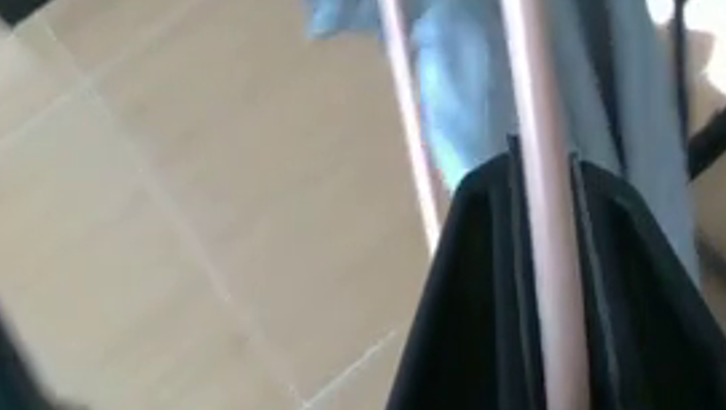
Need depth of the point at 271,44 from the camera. Close to 5.2 ft.
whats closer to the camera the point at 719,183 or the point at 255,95 The point at 719,183 is closest.
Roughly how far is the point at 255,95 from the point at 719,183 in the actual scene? My estimate is 2.6 ft.
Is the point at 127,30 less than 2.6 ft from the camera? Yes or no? no
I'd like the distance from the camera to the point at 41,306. Around 4.8 ft.
